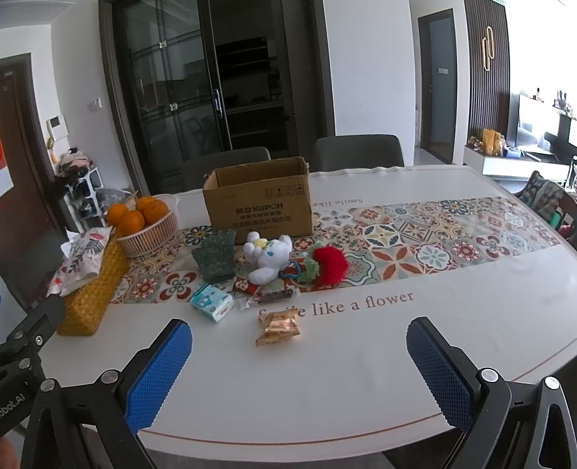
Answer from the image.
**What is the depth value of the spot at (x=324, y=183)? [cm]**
85.8

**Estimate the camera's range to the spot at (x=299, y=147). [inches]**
76.0

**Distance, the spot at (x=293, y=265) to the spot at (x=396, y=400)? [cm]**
32.8

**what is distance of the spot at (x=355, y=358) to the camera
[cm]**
33.9

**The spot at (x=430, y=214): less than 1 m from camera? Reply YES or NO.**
YES

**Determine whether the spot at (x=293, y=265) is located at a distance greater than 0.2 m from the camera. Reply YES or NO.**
YES

